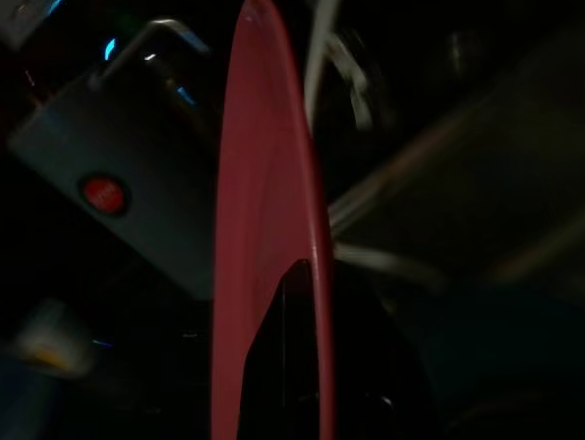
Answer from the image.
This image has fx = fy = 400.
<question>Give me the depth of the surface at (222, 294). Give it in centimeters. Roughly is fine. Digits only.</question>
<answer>23</answer>
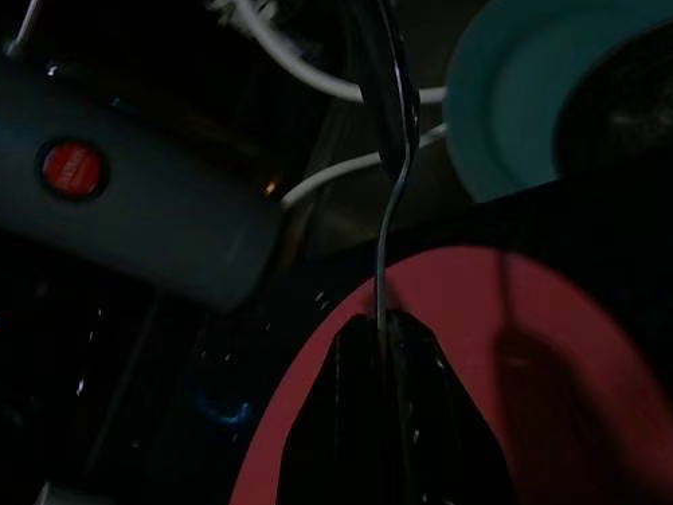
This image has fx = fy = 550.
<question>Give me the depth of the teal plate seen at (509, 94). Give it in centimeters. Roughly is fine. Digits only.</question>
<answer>38</answer>
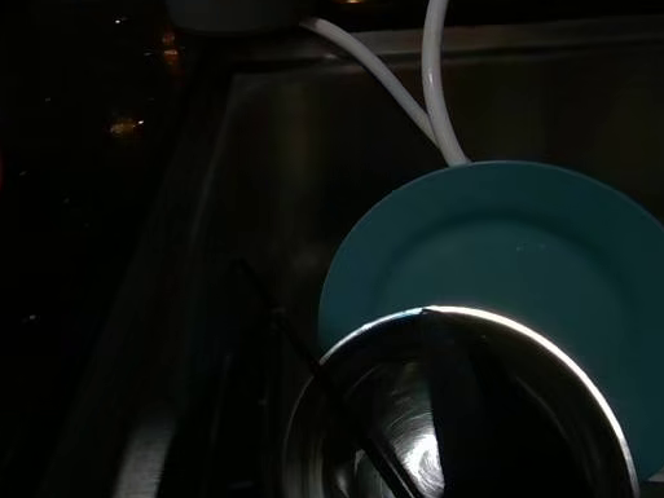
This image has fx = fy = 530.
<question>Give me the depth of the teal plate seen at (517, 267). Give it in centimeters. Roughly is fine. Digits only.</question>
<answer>29</answer>
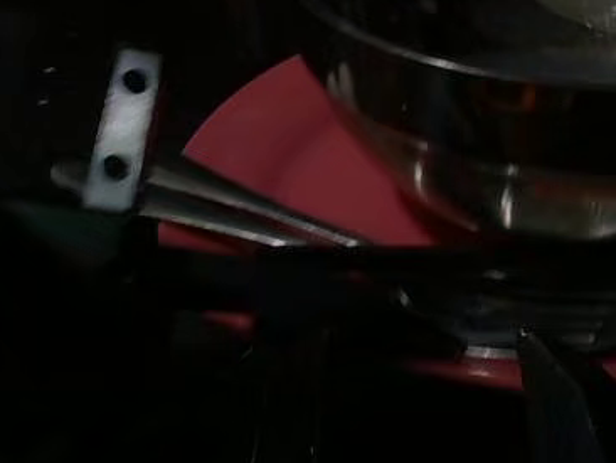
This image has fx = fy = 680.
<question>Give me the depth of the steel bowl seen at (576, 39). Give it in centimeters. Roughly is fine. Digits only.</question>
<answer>22</answer>
